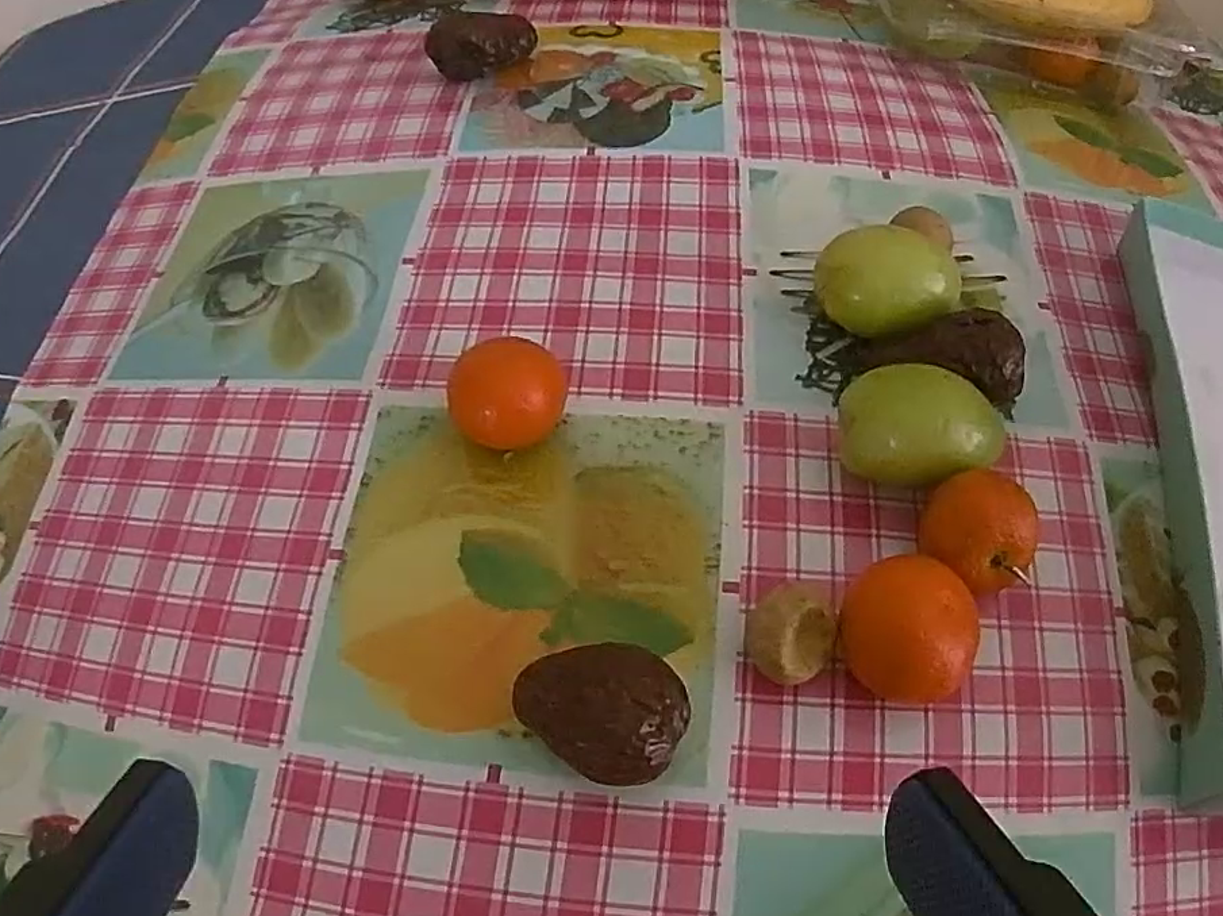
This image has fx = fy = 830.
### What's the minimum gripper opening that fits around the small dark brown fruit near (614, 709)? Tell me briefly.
Close to 3.9cm.

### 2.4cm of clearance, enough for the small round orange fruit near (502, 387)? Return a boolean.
false

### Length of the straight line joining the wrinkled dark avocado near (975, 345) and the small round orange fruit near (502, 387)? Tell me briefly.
Estimated: 14.7cm.

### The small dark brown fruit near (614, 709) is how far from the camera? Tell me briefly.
About 19.3cm from the camera.

